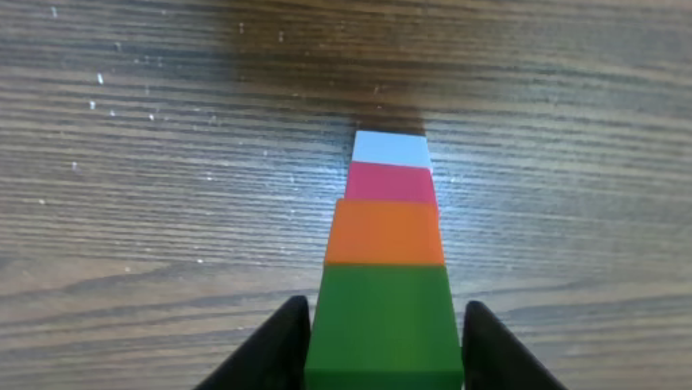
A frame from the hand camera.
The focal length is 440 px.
[INFO] the pink-red cube located at (391,185) in-plane end effector correction: right 0.1 in / up 0.7 in
[INFO] the pale blue cube located at (391,150) vertical misalignment, end effector frame: up 0.6 in
[INFO] planar gripper move to the green cube located at (385,315): right 0.0 in / up 0.6 in
[INFO] depth to the pink-red cube located at (391,185): 4.7 in
[INFO] planar gripper move to the orange cube located at (385,234): right 0.0 in / up 0.7 in
